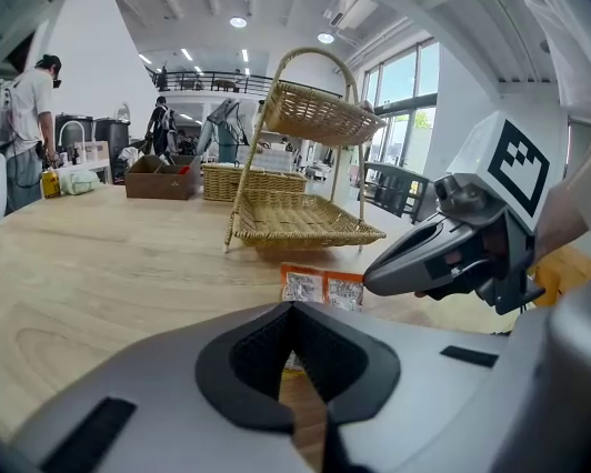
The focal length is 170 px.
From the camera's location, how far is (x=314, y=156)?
5.769m

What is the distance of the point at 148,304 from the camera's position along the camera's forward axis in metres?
0.127

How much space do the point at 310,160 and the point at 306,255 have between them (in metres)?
6.271

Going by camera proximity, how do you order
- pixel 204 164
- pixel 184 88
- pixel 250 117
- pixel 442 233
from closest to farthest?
pixel 442 233
pixel 204 164
pixel 250 117
pixel 184 88

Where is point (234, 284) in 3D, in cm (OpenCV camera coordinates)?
(-6.9, 5.6, 18.3)

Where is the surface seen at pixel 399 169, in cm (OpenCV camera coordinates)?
(140.7, -88.1, 195.4)

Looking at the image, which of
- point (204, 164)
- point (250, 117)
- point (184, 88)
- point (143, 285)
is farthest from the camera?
point (184, 88)

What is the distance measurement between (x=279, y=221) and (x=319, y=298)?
20.0 cm

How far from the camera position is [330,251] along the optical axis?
291mm

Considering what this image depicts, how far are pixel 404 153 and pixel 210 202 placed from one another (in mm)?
4561

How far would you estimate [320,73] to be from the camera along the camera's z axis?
4167 mm

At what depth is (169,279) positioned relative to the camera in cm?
16.3

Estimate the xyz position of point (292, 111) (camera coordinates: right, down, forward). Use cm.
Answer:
(-0.2, -14.6, 16.6)

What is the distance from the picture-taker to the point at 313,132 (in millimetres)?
220

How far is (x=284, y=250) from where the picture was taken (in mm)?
269

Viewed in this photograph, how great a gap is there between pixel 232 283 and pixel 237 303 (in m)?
0.030

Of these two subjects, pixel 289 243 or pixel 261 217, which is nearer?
pixel 289 243

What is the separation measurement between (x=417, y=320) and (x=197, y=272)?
0.271 metres

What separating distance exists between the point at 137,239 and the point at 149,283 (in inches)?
4.68

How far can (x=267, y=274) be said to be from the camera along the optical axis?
0.210 meters

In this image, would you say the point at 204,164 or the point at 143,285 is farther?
the point at 204,164

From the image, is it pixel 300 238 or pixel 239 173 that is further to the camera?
pixel 239 173

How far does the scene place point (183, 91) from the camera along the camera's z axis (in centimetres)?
353.5
